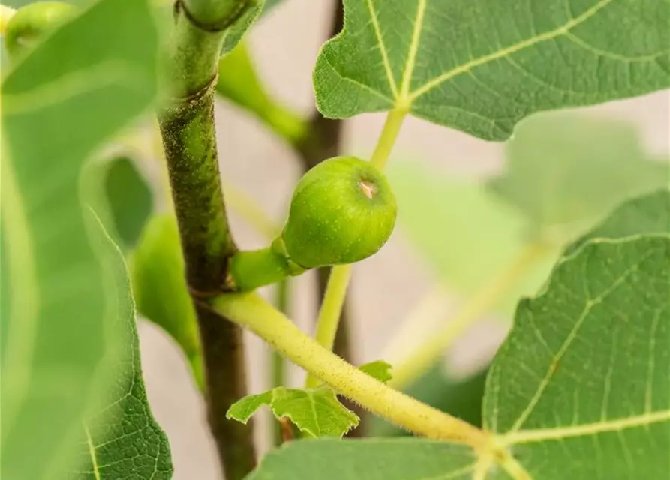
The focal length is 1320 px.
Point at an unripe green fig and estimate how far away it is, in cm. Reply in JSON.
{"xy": [339, 214], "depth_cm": 24.4}
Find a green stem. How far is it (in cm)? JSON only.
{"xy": [345, 270], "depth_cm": 28.9}
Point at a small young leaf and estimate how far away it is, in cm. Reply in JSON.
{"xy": [166, 287], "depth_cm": 31.5}
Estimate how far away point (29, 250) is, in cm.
19.0
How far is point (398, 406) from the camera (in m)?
0.263
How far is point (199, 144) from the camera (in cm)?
23.7
